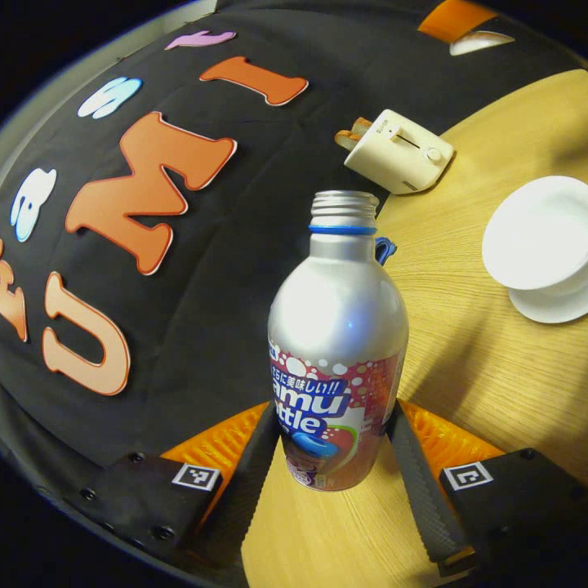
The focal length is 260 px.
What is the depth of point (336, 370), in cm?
9.0
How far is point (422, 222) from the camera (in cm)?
36.7
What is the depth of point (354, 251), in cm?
9.4
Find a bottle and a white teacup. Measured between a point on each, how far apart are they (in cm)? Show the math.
Bottle: at (336, 313), depth ≈ 8.9 cm
White teacup: at (550, 242), depth ≈ 9.2 cm
Difference in the image plane ≈ 11.3 cm
Depth difference = 9.2 - 8.9 = 0.3 cm
Total distance = √(difference in the image plane² + depth difference²) = √(11.3² + 0.3²) = 11.3 cm
